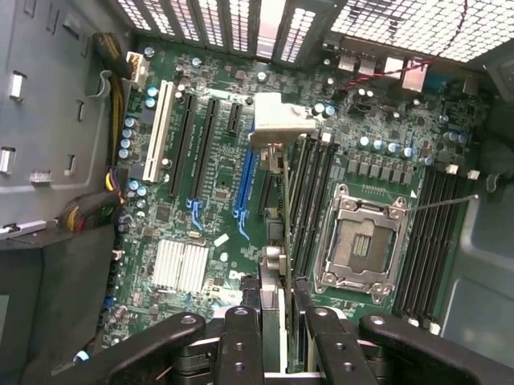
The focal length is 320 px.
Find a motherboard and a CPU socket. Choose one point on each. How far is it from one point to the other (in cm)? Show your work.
Motherboard: pixel (201, 220), depth ≈ 28.4 cm
CPU socket: pixel (363, 232), depth ≈ 28.7 cm
Difference in the image plane ≈ 14.7 cm
Depth difference = 28.7 − 28.4 = 0.3 cm
Straight-line distance = √(difference in the image plane² + depth difference²) = √(14.7² + 0.3²) = 14.7 cm
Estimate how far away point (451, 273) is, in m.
0.294
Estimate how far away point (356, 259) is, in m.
0.288
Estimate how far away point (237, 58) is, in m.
0.277
